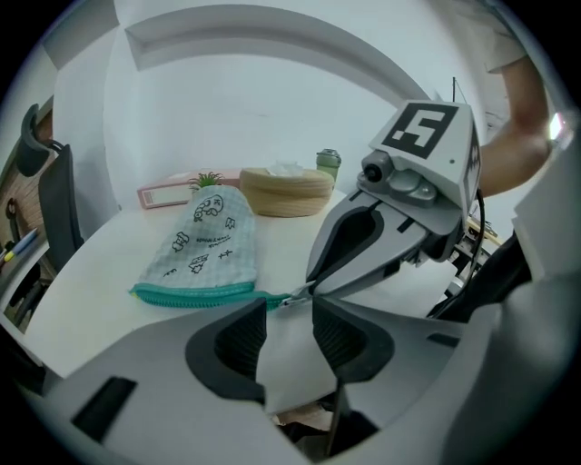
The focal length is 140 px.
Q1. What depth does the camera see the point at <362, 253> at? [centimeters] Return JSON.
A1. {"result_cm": 9.5}

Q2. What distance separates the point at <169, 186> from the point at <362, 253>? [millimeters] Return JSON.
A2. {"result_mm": 428}

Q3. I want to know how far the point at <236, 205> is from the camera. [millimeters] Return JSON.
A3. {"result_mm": 202}

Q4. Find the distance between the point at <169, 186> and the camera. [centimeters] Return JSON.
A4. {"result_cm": 27.5}

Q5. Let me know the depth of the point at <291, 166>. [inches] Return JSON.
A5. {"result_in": 12.7}

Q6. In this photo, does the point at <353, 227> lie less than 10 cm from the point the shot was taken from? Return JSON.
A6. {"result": false}

